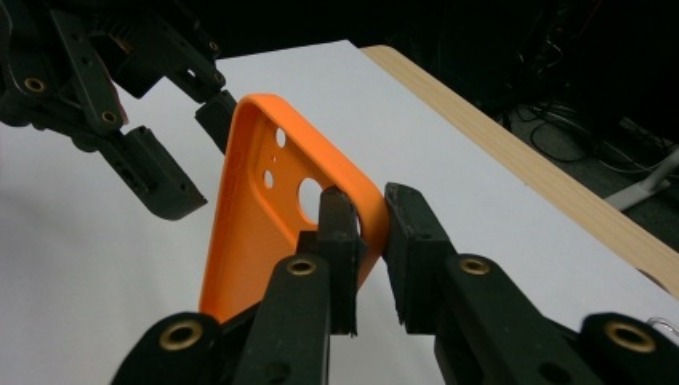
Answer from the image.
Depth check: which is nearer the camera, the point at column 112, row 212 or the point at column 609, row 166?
The point at column 112, row 212.
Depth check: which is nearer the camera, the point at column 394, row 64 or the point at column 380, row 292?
The point at column 380, row 292.
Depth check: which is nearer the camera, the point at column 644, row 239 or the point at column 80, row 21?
The point at column 80, row 21.
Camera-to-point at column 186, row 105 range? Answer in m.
0.440 meters.
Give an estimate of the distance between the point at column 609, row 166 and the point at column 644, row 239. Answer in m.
1.413 meters.
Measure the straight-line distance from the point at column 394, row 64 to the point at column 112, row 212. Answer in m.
0.495 meters.
